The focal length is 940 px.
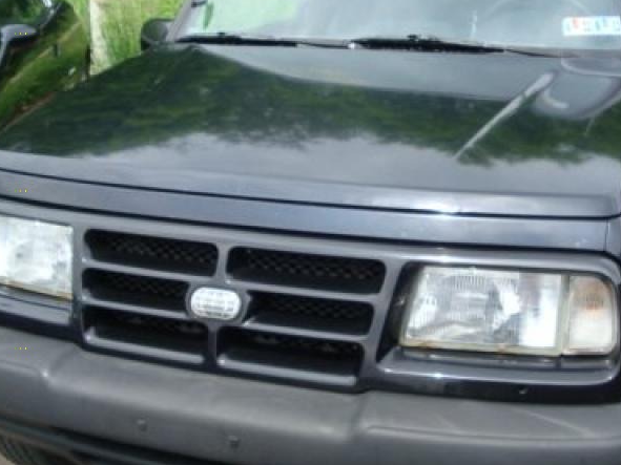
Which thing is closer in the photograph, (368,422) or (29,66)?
(368,422)

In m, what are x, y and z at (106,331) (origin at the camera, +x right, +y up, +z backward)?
(-0.47, -0.23, -2.20)

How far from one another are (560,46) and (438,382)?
4.40ft

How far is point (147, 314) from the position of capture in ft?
7.02

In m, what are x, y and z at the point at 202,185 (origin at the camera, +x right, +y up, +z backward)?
(-0.24, 0.10, -2.09)

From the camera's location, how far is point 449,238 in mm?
1918

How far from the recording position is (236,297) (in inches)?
80.7

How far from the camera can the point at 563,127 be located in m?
2.25

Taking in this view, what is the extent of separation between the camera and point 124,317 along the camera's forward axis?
2.20 meters

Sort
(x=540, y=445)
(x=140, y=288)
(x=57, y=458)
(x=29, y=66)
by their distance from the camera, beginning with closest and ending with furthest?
(x=540, y=445)
(x=140, y=288)
(x=57, y=458)
(x=29, y=66)

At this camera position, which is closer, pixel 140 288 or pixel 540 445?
pixel 540 445

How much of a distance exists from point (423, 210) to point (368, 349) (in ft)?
1.03

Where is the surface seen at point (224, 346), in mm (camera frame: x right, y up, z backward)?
(-190, -253, -2088)

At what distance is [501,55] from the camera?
9.12 ft

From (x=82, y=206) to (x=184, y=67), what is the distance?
845 millimetres

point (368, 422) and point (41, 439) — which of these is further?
point (41, 439)

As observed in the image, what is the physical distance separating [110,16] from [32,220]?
5287 millimetres

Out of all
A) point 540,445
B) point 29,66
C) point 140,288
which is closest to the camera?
point 540,445

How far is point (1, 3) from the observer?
5248 mm

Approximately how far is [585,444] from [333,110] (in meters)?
1.05

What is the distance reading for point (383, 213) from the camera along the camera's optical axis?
6.42 ft

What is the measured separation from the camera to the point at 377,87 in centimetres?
256

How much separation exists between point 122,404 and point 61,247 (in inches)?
16.8
